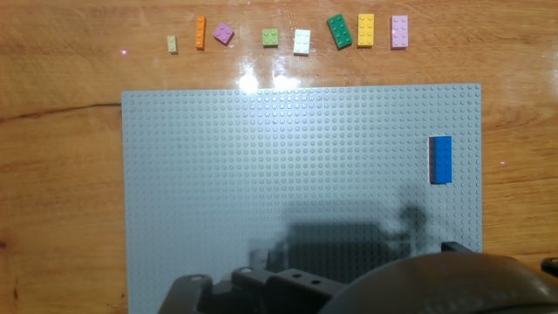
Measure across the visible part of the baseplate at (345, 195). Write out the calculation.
True size ≈ 38.0 cm
Opposite edges: (125, 202), (480, 192)
Apparent size = √((480 − 125)² + (202 − 192)²) = 355 px
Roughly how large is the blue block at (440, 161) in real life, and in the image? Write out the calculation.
True size ≈ 4.8 cm
Opposite edges: (440, 136), (441, 183)
Apparent size = √((441 − 440)² + (183 − 136)²) = 47 px
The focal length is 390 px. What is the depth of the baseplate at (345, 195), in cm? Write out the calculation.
Distance = focal length × true size / apparent size = 390 × 38.0 / 355 = 41.7 cm
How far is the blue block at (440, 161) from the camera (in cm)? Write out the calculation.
Distance = focal length × true size / apparent size = 390 × 4.8 / 47 = 39.8 cm
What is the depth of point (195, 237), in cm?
42.6
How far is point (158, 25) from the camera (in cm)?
42.3
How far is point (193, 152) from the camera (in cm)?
42.5
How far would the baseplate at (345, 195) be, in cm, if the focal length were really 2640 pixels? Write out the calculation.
Distance = focal length × true size / apparent size = 2640 × 38.0 / 355 = 282.6 cm
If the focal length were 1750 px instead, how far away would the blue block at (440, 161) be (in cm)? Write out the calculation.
Distance = focal length × true size / apparent size = 1750 × 4.8 / 47 = 178.7 cm
